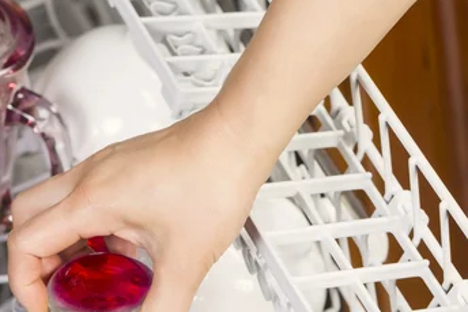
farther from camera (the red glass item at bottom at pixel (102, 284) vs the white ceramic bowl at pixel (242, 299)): The white ceramic bowl.
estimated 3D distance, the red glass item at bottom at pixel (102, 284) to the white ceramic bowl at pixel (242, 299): 0.17 m.
